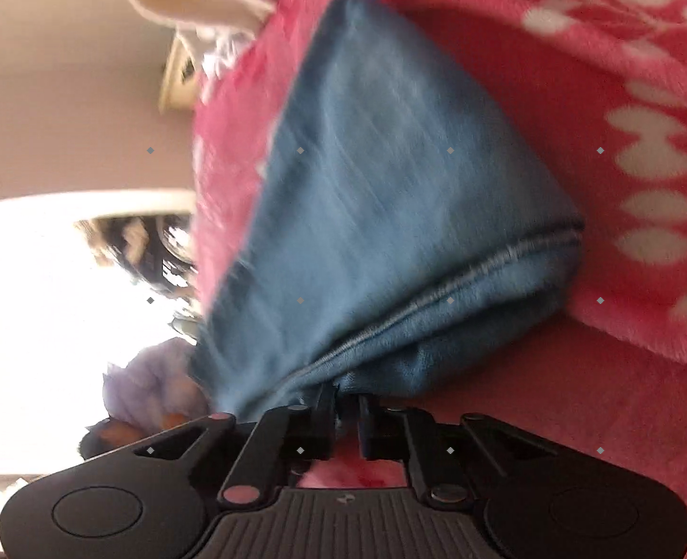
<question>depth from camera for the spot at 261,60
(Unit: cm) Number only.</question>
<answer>32.6</answer>
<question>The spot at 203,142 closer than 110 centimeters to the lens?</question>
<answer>yep</answer>
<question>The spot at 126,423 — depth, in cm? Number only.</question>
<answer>95.8</answer>
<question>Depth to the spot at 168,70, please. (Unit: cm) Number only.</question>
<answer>109.2</answer>
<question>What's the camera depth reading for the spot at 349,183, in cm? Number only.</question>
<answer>14.6</answer>
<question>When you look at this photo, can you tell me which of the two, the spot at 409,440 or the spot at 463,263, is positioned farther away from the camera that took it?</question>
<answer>spot at 463,263</answer>
